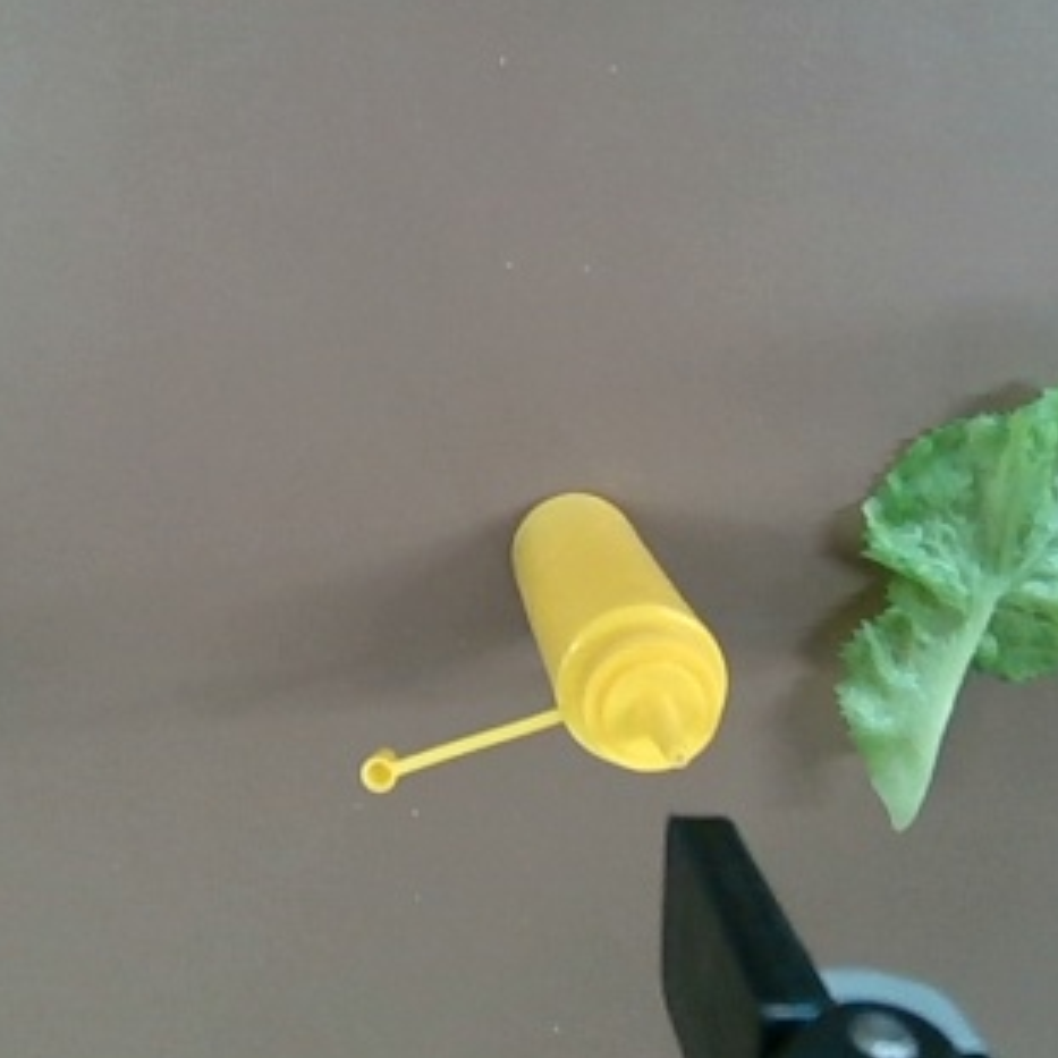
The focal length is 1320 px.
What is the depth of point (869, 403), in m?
0.498
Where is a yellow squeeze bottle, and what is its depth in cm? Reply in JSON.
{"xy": [634, 665], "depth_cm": 36.2}
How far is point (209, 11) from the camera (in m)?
0.481
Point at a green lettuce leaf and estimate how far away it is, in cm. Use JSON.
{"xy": [1022, 529], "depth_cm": 48.3}
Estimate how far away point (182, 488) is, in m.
0.505
